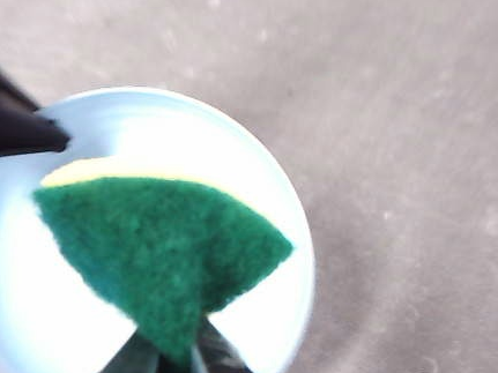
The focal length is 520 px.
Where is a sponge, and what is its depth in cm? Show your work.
Pixel: (169, 248)
Edges: (95, 291), (200, 182)
Size in pixels = √((200 - 95)² + (291 - 182)²) = 151 px
True size ≈ 3.4 cm
Depth = focal length · true size / size in pixels = 520 · 3.4 / 151 = 11.7 cm
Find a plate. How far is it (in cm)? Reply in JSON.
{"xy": [45, 333], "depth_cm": 36.0}
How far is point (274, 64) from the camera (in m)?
0.53
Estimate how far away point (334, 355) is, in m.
0.37
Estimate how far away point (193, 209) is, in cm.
11.4
